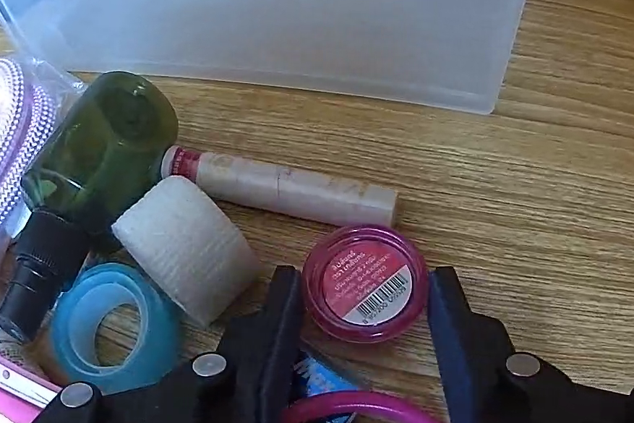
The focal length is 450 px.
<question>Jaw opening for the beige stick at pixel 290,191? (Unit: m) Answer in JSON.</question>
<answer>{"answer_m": 0.015}</answer>
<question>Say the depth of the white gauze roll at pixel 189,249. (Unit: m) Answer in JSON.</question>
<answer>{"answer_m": 0.103}</answer>
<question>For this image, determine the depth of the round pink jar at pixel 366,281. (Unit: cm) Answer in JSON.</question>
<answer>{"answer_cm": 11.8}</answer>
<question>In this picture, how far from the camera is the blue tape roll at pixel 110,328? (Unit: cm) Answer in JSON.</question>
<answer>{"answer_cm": 12.3}</answer>
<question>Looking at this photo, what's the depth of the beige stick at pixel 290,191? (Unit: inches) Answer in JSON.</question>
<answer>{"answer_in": 5.5}</answer>
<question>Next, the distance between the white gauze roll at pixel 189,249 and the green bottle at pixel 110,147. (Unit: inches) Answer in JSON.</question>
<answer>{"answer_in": 1.9}</answer>
